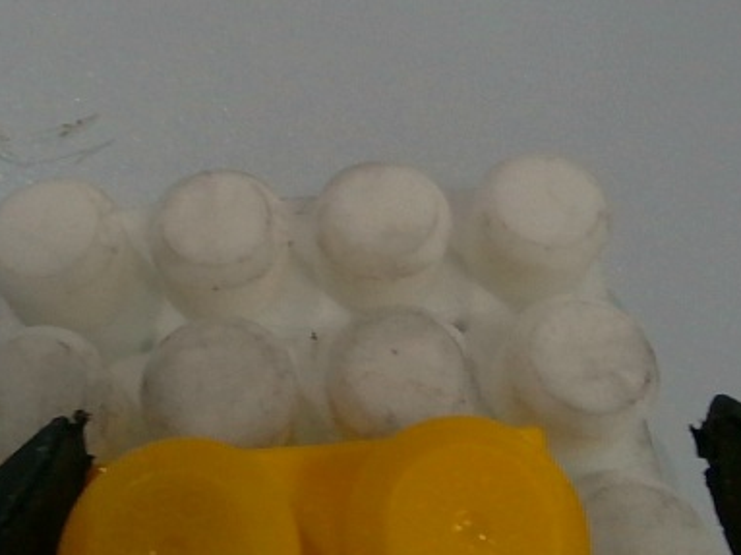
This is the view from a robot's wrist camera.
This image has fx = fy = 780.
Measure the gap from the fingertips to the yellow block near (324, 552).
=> 2.4 cm
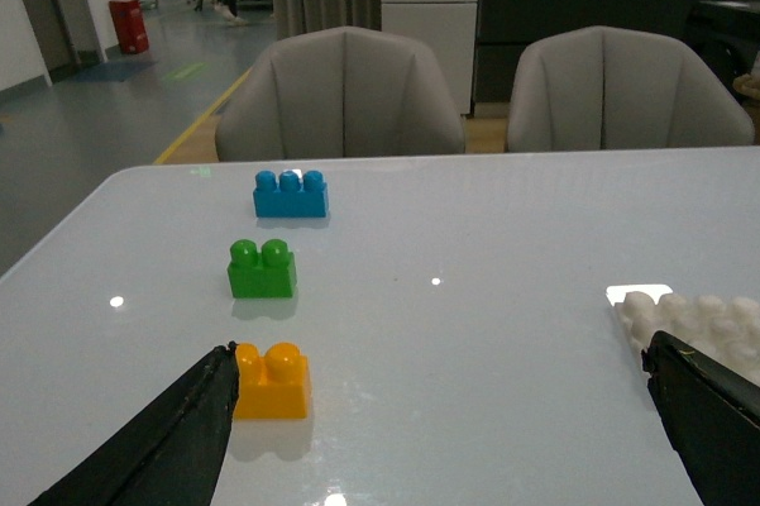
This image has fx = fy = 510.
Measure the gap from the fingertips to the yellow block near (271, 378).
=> 30.5 cm
